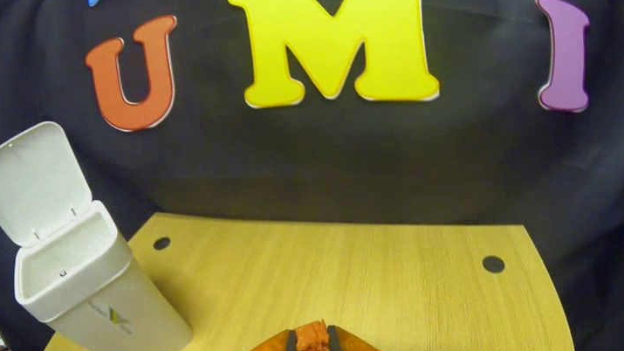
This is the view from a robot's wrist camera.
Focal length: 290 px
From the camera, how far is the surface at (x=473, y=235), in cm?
58.5 centimetres
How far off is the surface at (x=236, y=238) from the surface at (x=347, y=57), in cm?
53.6 centimetres
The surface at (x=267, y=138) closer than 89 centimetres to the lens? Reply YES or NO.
YES
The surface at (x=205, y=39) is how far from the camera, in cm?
47.1 centimetres
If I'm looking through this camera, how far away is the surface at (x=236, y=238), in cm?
67.0 centimetres
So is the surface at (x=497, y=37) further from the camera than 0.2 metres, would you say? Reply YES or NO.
YES
